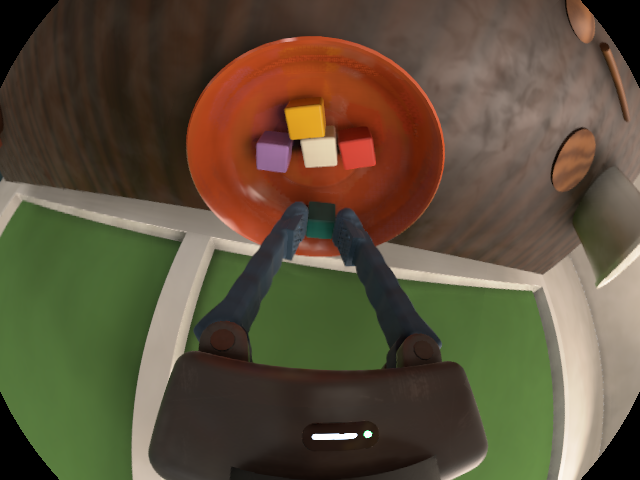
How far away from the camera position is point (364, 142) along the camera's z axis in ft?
0.43

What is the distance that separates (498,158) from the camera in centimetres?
14.9

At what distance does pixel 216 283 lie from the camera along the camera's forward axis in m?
0.32

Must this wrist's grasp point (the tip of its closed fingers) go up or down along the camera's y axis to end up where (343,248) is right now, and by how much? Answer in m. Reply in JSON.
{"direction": "down", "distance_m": 0.021}

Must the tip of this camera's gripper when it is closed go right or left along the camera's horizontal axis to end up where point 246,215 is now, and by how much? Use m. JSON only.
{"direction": "left", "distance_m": 0.068}

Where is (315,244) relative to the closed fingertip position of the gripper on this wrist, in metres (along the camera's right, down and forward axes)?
(-0.005, 0.019, 0.032)

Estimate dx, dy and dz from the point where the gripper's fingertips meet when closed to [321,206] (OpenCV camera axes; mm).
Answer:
(1, -14, 5)

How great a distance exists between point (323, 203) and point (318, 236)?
2.9cm

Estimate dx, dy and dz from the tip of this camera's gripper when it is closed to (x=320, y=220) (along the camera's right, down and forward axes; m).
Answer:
(0.000, -0.001, -0.004)

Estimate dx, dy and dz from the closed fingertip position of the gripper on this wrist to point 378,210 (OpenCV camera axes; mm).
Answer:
(53, -13, 13)

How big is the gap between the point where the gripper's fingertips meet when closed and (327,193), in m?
0.04

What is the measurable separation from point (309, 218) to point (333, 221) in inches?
0.77

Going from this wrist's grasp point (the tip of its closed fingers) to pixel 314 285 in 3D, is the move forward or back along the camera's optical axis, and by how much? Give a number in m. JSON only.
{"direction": "forward", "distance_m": 0.182}

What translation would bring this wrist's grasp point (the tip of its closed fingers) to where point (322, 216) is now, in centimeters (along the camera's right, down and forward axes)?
(0.2, -0.5, -0.2)

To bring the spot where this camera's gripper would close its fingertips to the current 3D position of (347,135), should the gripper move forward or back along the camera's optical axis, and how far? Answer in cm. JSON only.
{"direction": "back", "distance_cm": 3.9}

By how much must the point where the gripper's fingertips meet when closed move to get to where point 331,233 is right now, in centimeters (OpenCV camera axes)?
(0.9, 0.9, 0.7)

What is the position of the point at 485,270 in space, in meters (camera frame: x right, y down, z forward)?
(0.430, 0.079, 0.435)

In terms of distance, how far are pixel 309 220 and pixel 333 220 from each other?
2.0 cm

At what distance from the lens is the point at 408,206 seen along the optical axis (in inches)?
6.38

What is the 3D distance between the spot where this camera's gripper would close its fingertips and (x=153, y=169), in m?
0.20
